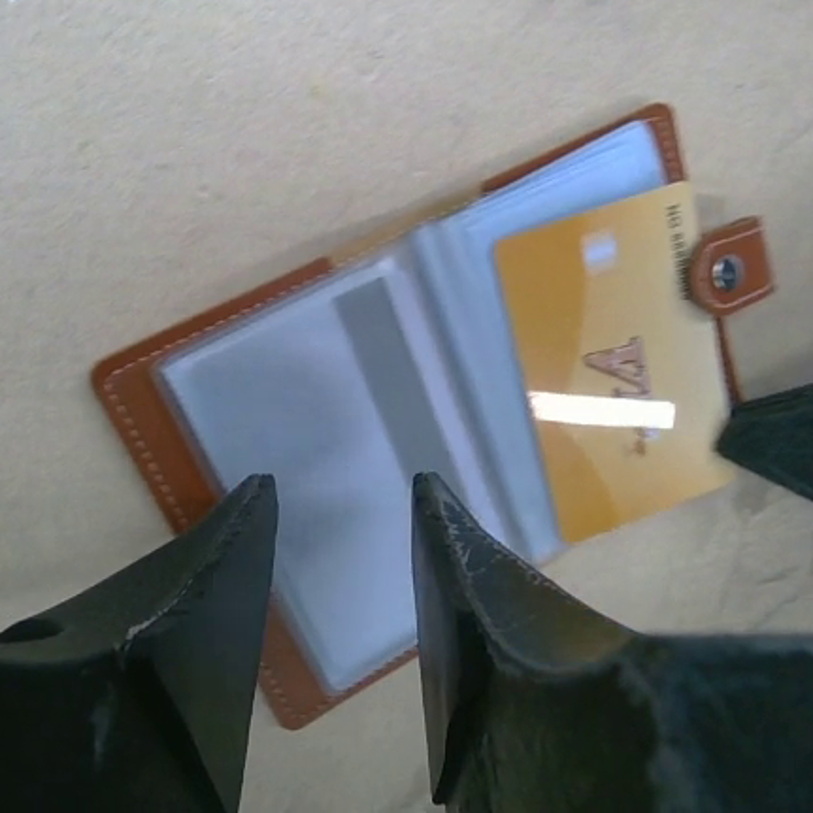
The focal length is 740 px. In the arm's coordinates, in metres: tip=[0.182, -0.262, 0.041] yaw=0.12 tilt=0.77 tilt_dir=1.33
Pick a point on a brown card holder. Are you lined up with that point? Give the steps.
Brown card holder: pixel (166, 455)
Going straight down, the gripper lands at: (313, 462)
Error right in the picture ≈ -0.032 m
Error up in the picture ≈ 0.003 m
Picture right, in the arm's axes = (cos(yaw), sin(yaw)) = (cos(0.12), sin(0.12)) = (0.993, 0.120)
Picture up, in the arm's axes = (-sin(yaw), cos(yaw)) = (-0.120, 0.993)
Move = error right · picture right + error up · picture up = -0.032 · (0.993, 0.120) + 0.003 · (-0.120, 0.993) = (-0.032, -0.001) m
New position = tip + move = (0.182, -0.262) + (-0.032, -0.001) = (0.150, -0.263) m
Distance to move = √((-0.032)² + (-0.001)²) = 0.032 m
Lined up (within 0.02 m)? 0.032 ≥ 0.02, so no
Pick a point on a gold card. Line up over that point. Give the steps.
Gold card: pixel (619, 359)
Going straight down, the gripper lands at: (313, 462)
Error right in the picture ≈ 0.078 m
Error up in the picture ≈ 0.023 m
Picture right, in the arm's axes = (cos(yaw), sin(yaw)) = (cos(0.12), sin(0.12)) = (0.993, 0.120)
Picture up, in the arm's axes = (-sin(yaw), cos(yaw)) = (-0.120, 0.993)
Move = error right · picture right + error up · picture up = 0.078 · (0.993, 0.120) + 0.023 · (-0.120, 0.993) = (0.075, 0.032) m
New position = tip + move = (0.182, -0.262) + (0.075, 0.032) = (0.257, -0.230) m
Distance to move = √(0.075² + 0.032²) = 0.082 m
Already lined up (within 0.02 m)? 0.082 ≥ 0.02, so no
